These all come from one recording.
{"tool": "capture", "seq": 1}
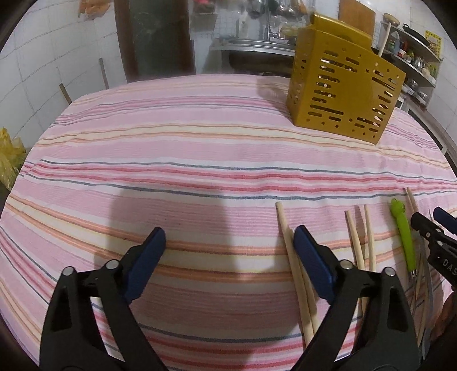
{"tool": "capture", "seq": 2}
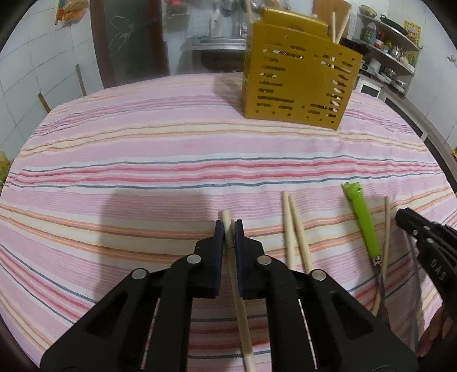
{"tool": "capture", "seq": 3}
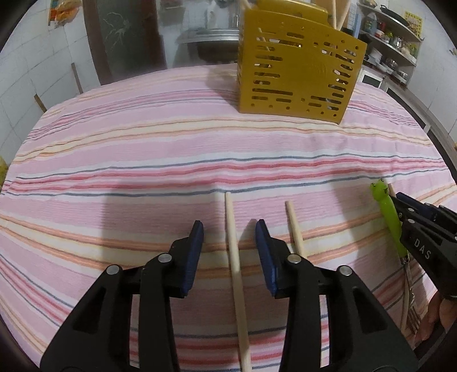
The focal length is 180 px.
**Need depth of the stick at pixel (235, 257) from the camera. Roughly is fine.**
The distance between the lens and the stick at pixel (235, 257) is 11 centimeters.

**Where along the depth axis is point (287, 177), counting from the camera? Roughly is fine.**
From the look of it, point (287, 177) is 15 centimeters from the camera.

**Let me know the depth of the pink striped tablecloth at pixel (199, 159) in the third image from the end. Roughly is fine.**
The camera sees the pink striped tablecloth at pixel (199, 159) in the third image from the end at a depth of 16 centimeters.

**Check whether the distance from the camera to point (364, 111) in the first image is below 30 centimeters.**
Yes.

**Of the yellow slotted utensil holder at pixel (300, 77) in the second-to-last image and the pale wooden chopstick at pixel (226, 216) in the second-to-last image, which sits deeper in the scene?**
For the yellow slotted utensil holder at pixel (300, 77) in the second-to-last image versus the pale wooden chopstick at pixel (226, 216) in the second-to-last image, the deeper object is the yellow slotted utensil holder.

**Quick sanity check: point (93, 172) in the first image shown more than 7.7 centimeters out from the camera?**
Yes.

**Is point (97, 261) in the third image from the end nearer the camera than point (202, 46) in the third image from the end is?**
Yes.

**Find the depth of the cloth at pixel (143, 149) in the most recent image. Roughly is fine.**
From where the picture was taken, the cloth at pixel (143, 149) in the most recent image is about 16 centimeters away.

